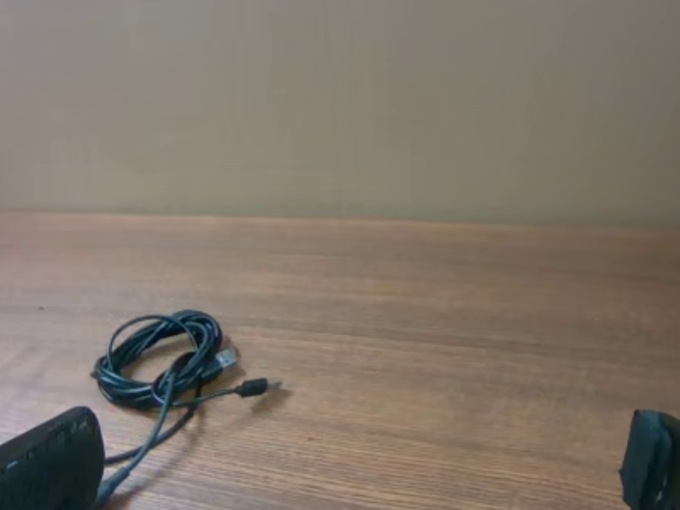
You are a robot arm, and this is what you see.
Give me the depth of the surface at (17, 225).
[A] 47.1 cm
[B] 76.6 cm
=> B
distance from camera to the surface at (631, 361)?
[A] 37.9 cm
[B] 17.6 cm
[C] 25.9 cm
=> A
Estimate depth: the surface at (485, 335).
[A] 42.6 cm
[B] 21.2 cm
[C] 30.1 cm
=> A
